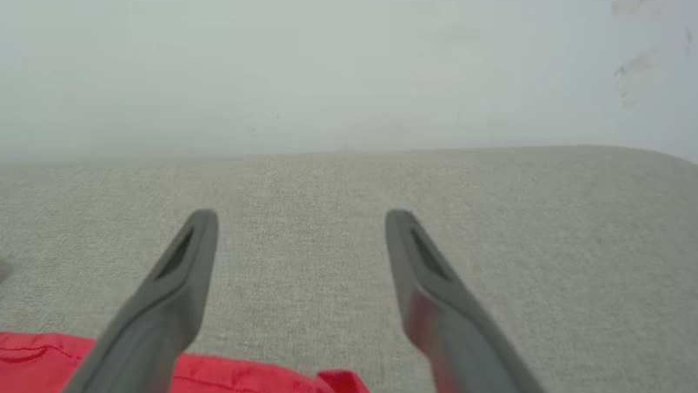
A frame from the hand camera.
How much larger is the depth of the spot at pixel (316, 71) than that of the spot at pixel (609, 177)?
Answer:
With the spot at pixel (609, 177) set to zero depth, the spot at pixel (316, 71) sits at 14.7 cm.
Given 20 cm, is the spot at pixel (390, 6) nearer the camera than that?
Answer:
no
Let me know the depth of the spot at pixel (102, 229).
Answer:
The range from the camera to the spot at pixel (102, 229) is 31.6 cm.
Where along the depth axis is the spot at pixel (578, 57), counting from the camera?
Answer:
Measured from the camera, the spot at pixel (578, 57) is 53.7 cm away.
